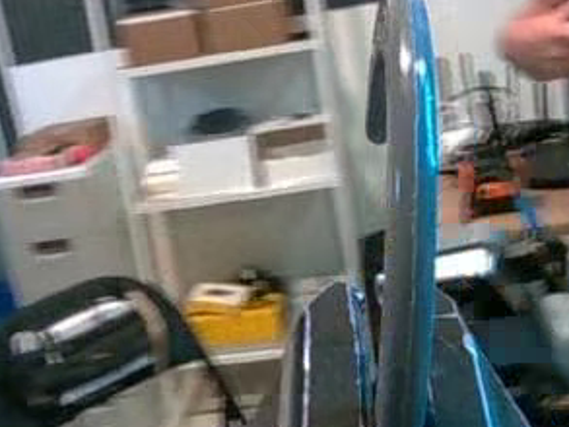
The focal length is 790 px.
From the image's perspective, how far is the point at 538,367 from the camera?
0.429m

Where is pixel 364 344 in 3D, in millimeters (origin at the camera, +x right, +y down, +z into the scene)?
(9, 14, 86)

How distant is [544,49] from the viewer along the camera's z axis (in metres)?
0.975

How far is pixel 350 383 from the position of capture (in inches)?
3.08

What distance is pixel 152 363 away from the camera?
116.9cm

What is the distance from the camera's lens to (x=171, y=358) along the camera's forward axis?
1.193 m

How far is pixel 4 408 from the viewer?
103.6cm

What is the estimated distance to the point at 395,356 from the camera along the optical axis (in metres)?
0.071

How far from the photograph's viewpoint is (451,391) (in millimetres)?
80

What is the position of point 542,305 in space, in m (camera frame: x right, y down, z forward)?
(0.151, 0.054, 0.453)

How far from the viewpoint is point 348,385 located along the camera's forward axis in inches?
3.07
